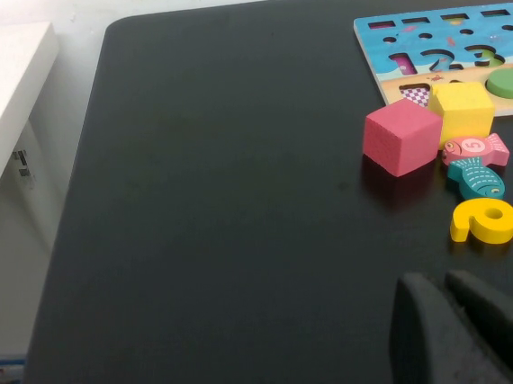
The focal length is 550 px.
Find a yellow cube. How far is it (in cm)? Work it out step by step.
Pixel: (463, 104)
Edge pixels: (455, 83), (468, 135)
Apparent span = √((468 − 455)² + (135 − 83)²) = 54 px
Physical span ≈ 4.2 cm
Distance = focal length × physical span ÷ apparent span = 550 × 4.2 ÷ 54 = 42.8 cm
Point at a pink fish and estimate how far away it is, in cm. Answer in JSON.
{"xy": [462, 147], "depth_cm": 39.6}
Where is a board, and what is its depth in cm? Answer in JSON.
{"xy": [416, 50], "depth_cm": 52.5}
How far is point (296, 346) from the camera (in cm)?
29.4
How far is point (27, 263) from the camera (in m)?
0.835
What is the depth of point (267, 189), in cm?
39.5
